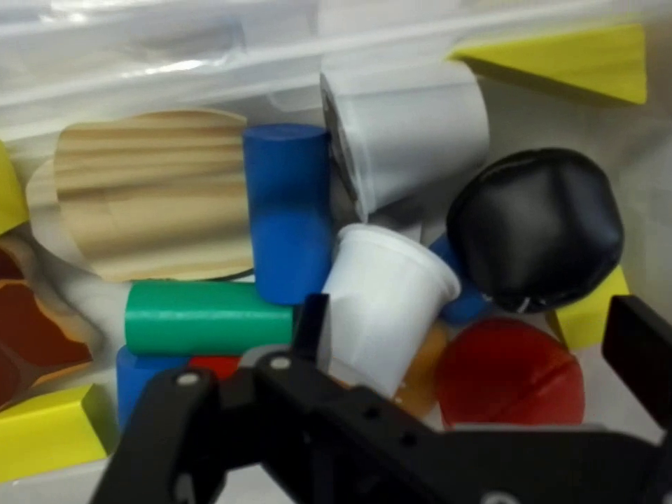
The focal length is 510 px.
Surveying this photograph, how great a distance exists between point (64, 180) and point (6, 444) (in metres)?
0.112

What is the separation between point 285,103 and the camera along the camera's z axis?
189 mm

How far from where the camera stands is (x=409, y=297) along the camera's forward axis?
6.55 inches

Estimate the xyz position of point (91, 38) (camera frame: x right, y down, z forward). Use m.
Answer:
(-0.083, -0.073, 0.181)

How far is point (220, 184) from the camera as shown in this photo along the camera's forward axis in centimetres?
19.6

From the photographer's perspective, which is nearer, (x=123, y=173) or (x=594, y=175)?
(x=594, y=175)

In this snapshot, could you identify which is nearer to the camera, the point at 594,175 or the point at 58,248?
the point at 594,175

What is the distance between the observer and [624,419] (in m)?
0.238

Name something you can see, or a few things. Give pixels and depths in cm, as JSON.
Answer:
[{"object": "white cup", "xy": [383, 309], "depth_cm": 16.5}]

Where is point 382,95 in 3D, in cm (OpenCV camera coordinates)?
(1.5, -4.9, 15.9)

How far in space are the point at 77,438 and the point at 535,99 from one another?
0.225 m

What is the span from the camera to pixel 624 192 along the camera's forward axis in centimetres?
20.0

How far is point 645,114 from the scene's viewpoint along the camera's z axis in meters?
0.189

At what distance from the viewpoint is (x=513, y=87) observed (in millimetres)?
188

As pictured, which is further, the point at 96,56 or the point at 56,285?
the point at 56,285

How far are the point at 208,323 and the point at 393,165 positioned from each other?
88mm

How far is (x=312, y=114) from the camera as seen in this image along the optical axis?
0.624 ft

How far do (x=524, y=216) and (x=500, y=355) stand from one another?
56mm
